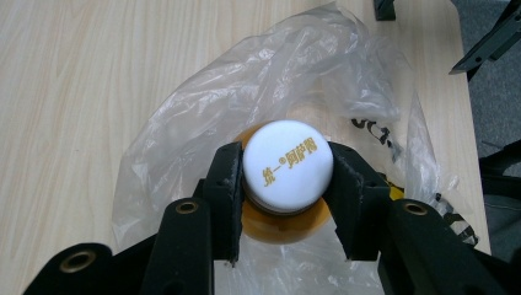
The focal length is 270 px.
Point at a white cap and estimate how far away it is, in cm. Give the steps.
Pixel: (288, 155)
Opposite edges: (288, 121), (288, 213)
Apparent size = 213 − 121 = 92 px
Actual size ≈ 3.2 cm
Depth = focal length × actual size / apparent size = 270 × 3.2 / 92 = 9.4 cm
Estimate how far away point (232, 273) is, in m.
0.227
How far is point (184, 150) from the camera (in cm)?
19.6
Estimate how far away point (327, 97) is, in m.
0.228
